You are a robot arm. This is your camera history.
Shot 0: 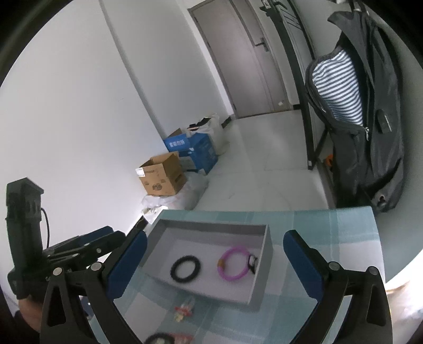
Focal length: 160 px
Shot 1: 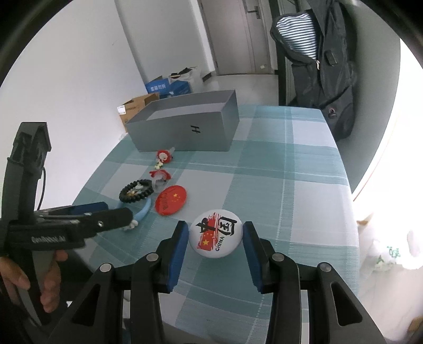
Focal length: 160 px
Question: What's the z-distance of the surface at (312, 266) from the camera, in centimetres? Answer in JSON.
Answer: {"value_cm": 6.8}

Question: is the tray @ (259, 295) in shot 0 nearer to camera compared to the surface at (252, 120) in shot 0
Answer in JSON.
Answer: {"value": true}

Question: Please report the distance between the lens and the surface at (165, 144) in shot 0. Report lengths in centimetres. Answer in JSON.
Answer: {"value_cm": 126.8}

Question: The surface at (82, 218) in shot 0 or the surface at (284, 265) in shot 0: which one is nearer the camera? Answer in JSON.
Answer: {"value": "surface at (284, 265) in shot 0"}

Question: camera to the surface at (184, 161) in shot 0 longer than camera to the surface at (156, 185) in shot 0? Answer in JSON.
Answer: {"value": true}

